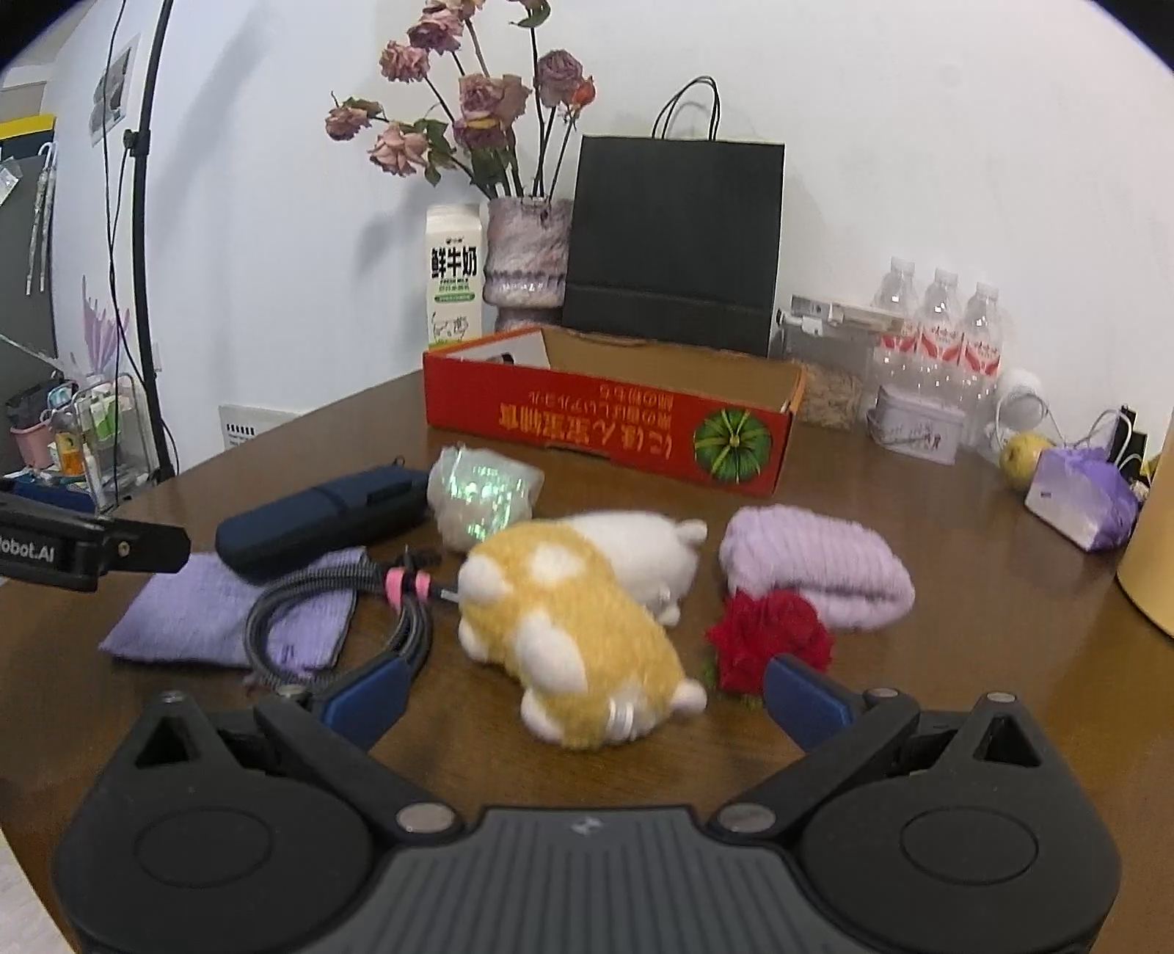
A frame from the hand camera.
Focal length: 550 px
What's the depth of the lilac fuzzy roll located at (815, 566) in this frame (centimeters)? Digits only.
24.6
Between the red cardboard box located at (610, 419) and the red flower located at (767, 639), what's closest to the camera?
red flower
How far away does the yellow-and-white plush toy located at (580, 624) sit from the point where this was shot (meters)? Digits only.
0.177
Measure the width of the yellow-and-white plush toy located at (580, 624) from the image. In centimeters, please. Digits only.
4.8
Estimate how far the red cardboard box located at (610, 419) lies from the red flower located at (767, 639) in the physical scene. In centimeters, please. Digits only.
25.5
